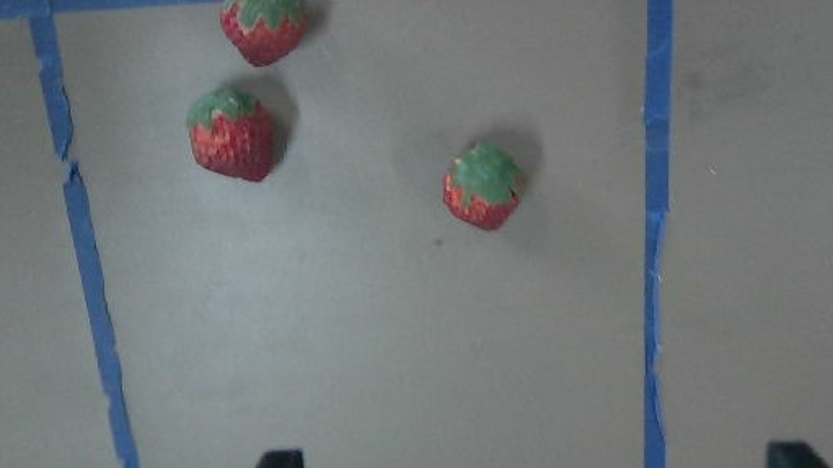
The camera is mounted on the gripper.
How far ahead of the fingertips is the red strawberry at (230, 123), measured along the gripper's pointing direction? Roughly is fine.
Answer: around 13 centimeters
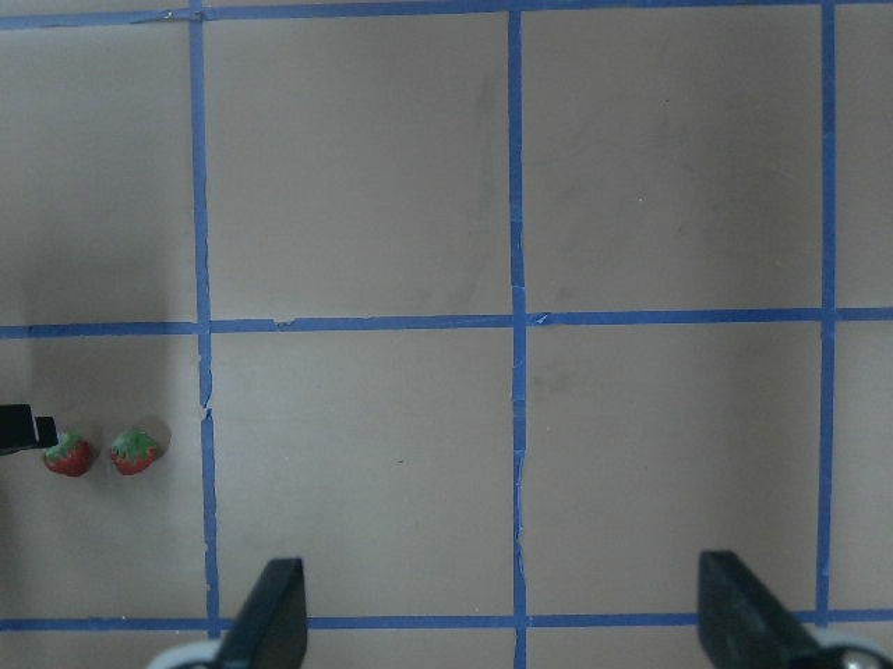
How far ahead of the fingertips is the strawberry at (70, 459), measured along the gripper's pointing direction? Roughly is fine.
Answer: around 31 centimeters
